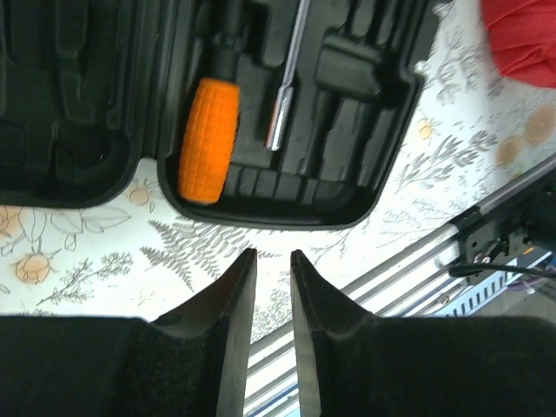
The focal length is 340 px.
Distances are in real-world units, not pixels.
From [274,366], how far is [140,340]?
28.4cm

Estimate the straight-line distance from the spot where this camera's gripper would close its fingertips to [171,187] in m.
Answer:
0.07

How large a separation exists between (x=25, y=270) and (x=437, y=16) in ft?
0.93

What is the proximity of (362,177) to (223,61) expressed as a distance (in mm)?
113

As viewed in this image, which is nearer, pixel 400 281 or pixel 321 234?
pixel 321 234

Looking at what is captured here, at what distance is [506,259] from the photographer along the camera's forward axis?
34.6 centimetres

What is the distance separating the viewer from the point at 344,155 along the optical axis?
21.1cm

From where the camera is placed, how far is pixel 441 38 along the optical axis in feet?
0.78

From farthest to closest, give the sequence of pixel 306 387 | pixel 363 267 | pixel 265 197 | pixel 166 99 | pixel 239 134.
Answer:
pixel 363 267 > pixel 265 197 > pixel 239 134 > pixel 166 99 > pixel 306 387

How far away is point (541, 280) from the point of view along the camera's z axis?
397mm

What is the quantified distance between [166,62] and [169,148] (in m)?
0.04

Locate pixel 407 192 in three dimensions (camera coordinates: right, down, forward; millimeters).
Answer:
(105, -17, 278)

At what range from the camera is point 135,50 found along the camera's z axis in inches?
6.19

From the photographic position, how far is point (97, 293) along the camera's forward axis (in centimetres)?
21.1

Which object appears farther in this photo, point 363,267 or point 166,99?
point 363,267

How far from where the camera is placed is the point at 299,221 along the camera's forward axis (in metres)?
0.21

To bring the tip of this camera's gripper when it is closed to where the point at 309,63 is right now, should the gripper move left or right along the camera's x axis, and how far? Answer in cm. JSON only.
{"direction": "right", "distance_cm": 2.0}

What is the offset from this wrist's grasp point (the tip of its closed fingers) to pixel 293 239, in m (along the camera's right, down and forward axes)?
(0.014, 0.001, 0.103)

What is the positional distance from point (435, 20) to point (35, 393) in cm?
24.6

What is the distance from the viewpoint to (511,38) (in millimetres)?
238

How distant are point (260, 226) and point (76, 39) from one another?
0.427ft

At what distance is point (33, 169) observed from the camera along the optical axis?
0.522 ft

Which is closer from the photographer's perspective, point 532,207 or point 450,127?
point 450,127

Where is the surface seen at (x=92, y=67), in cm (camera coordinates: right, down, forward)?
(-8.9, -6.9, 15.9)

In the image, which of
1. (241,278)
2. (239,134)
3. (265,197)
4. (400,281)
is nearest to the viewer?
(241,278)

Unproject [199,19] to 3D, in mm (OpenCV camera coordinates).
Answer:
(-38, -92, 158)

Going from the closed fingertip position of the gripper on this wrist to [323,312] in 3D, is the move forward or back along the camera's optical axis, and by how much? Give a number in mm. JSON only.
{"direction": "back", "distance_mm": 70}
